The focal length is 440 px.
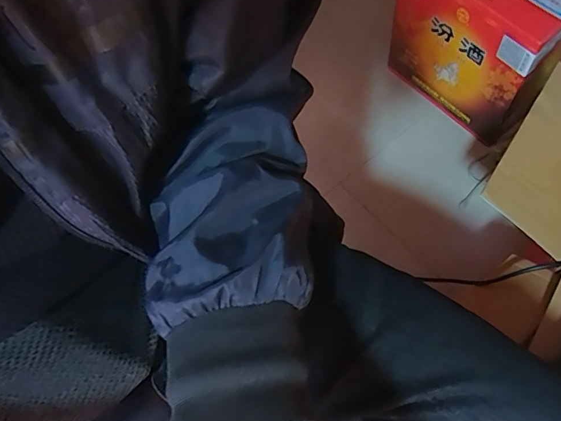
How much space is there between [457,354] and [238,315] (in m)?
0.180

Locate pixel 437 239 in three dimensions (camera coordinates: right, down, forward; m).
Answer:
(0.327, 0.061, 0.872)

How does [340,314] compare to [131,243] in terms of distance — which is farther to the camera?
[340,314]

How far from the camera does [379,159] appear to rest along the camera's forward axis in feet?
3.204

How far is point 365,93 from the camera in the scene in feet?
3.421

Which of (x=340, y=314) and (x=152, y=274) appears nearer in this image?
(x=152, y=274)

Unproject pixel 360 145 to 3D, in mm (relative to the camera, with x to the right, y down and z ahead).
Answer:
(185, -144, 994)

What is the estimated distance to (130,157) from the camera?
0.790ft

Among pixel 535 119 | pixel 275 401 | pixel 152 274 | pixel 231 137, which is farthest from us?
pixel 535 119

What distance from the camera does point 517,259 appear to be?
58.6 centimetres

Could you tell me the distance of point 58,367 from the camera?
29.5cm

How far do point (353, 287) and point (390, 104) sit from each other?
2.491 ft

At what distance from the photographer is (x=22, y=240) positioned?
249 mm

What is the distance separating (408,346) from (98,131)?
256 millimetres

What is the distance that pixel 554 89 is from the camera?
0.580 metres

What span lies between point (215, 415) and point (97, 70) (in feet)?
0.546

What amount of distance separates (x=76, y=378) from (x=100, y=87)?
19.4 cm

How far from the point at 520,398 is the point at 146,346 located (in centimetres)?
27.2

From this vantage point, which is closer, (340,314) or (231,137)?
(231,137)

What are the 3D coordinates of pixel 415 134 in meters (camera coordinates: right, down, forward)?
(0.312, -0.173, 0.987)

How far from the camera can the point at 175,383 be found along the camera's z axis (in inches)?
9.58

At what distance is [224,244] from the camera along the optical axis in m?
0.265

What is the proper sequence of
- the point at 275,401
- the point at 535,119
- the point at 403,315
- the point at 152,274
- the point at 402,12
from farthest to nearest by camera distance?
the point at 402,12
the point at 535,119
the point at 403,315
the point at 152,274
the point at 275,401
